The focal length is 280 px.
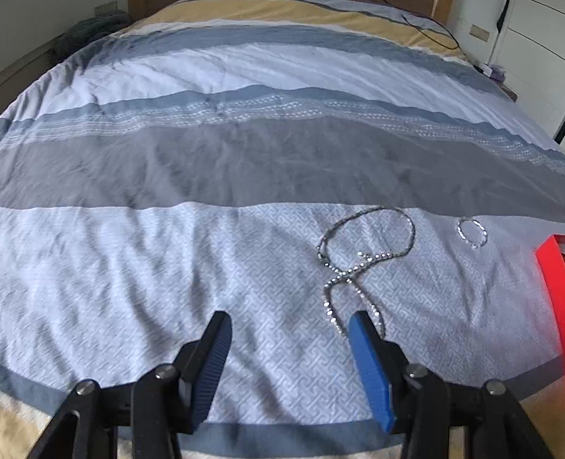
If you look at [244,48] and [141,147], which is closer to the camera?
[141,147]

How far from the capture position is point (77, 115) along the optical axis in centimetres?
37.9

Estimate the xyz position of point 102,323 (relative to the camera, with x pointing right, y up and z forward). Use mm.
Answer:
(-135, -68, 171)

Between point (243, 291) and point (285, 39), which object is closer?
point (243, 291)

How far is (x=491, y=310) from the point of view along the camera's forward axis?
0.196m

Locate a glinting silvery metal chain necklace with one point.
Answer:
(357, 265)

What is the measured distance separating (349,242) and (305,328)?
0.279ft

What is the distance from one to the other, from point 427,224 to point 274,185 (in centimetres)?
15.4

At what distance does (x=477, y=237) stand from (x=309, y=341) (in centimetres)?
21.5

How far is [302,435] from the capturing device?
0.452 ft

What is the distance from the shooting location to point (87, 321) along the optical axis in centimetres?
17.0

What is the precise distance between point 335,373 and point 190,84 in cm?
48.1

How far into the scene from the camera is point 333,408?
14.9 centimetres

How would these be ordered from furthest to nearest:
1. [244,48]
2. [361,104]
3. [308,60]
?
[244,48] → [308,60] → [361,104]

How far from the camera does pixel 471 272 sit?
0.728ft

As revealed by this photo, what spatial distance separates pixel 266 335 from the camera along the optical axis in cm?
17.9

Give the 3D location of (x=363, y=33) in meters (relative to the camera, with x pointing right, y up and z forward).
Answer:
(0.307, 0.775, 0.881)

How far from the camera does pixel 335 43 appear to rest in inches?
27.27
